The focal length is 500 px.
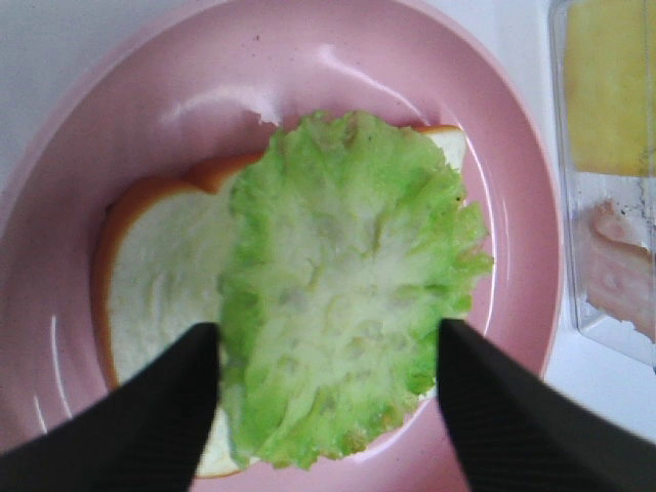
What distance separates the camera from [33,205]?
12.5 cm

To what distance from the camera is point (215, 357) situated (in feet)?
0.386

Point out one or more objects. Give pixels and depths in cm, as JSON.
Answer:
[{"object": "bread", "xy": [155, 288], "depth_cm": 13.7}, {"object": "lettuce", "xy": [349, 297], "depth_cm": 16.5}]

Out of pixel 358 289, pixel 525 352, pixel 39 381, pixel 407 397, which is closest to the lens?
pixel 39 381

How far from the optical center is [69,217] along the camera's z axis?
0.448 ft

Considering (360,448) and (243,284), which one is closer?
(243,284)

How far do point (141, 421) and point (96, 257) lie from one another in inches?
3.01

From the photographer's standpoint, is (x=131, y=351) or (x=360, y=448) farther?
(x=360, y=448)

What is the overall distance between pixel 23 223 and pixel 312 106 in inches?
3.70

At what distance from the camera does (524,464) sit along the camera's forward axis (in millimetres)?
76

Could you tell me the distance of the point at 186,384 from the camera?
9.6 cm

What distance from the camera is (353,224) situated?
163 millimetres

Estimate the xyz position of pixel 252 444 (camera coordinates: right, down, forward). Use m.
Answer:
(-0.022, 0.066, 0.152)

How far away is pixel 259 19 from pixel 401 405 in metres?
0.140

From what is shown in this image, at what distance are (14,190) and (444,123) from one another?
0.474 ft

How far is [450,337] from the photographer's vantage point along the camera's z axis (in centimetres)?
11.0

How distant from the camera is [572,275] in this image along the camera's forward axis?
274 millimetres

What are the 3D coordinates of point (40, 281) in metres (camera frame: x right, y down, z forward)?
(-0.074, 0.015, 0.133)
